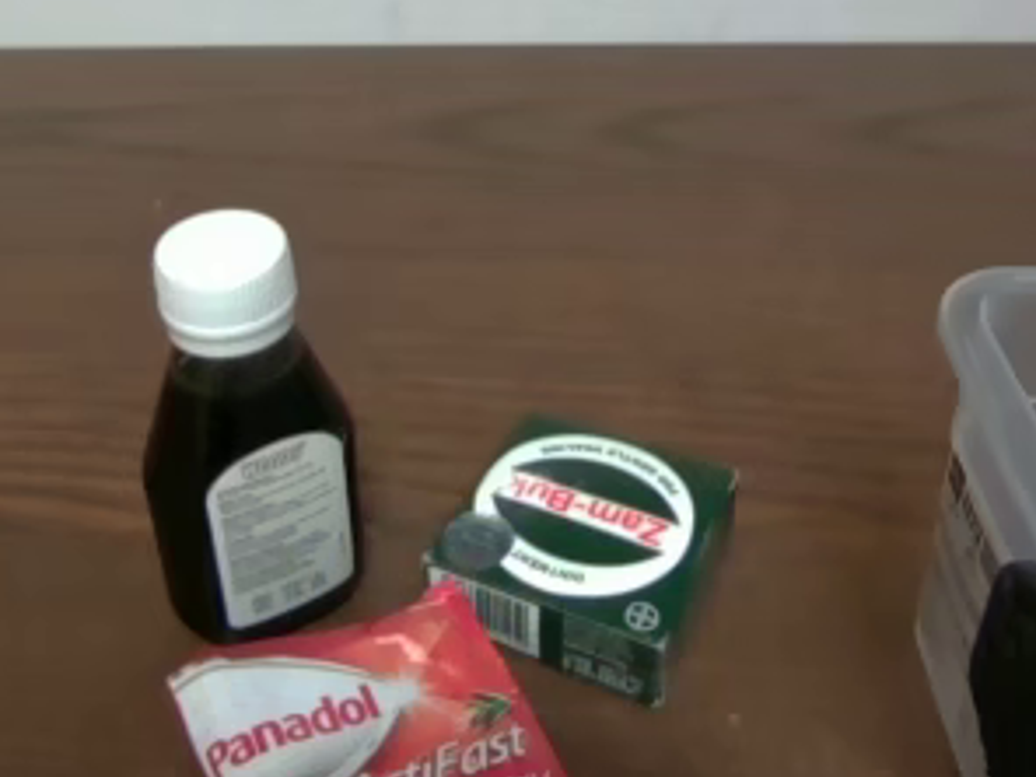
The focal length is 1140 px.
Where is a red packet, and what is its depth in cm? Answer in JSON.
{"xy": [372, 747], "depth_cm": 22.7}
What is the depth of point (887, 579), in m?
0.302
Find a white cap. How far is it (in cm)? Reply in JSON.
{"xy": [225, 274], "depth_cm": 24.4}
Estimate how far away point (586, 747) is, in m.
0.264
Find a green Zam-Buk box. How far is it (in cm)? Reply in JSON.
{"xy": [582, 544], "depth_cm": 28.2}
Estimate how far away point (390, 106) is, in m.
0.555
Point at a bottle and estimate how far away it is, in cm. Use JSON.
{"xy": [246, 456], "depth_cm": 25.7}
